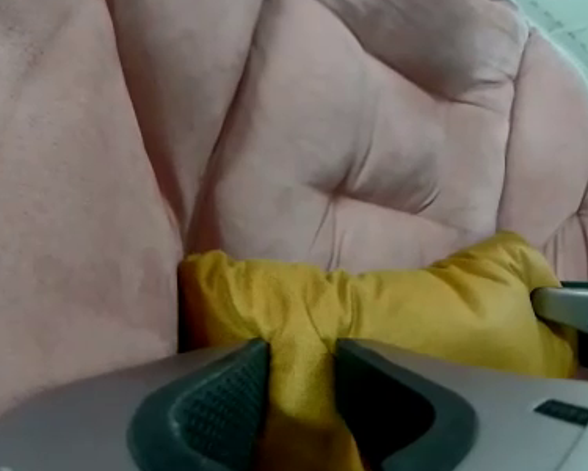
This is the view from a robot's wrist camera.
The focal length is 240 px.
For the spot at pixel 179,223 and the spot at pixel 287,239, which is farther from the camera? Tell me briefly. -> The spot at pixel 287,239.
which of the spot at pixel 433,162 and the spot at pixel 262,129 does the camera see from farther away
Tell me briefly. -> The spot at pixel 433,162 sits farther back.
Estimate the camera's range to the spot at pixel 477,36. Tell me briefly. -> About 17.1 cm from the camera.
